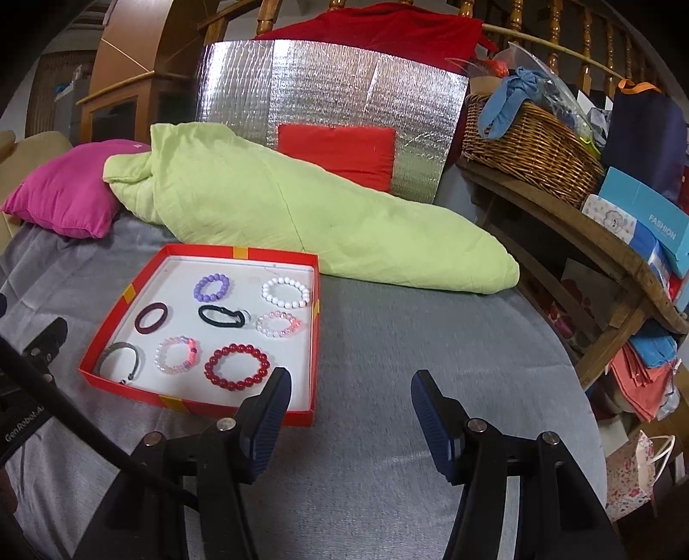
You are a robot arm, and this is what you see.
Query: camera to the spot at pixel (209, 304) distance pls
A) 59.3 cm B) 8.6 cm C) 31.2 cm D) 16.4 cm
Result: C) 31.2 cm
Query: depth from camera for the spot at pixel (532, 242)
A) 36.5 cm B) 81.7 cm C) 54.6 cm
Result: B) 81.7 cm
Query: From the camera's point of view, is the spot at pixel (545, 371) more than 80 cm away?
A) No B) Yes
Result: A) No
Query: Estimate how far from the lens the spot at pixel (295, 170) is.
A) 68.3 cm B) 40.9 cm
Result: B) 40.9 cm
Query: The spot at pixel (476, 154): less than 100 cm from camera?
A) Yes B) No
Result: A) Yes
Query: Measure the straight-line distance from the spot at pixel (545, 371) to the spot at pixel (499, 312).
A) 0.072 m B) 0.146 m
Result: B) 0.146 m
